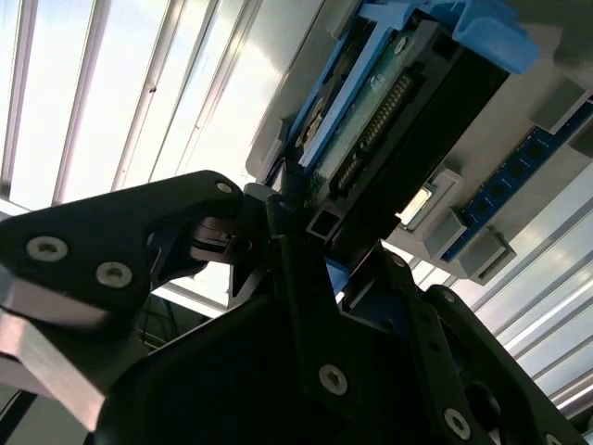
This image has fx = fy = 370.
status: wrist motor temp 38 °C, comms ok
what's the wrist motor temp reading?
The wrist motor temp reads 38 °C.
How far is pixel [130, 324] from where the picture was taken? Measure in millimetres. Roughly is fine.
69
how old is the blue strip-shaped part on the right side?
I can't tell its age from a photo.
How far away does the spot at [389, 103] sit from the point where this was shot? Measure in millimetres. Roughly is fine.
99
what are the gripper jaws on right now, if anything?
They appear to be on a black, boxy part with a pin connector and some blue plastic around it.
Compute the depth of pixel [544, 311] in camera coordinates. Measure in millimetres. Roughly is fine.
328
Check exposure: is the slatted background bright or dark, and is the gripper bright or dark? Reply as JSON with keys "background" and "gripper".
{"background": "bright", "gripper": "dark"}
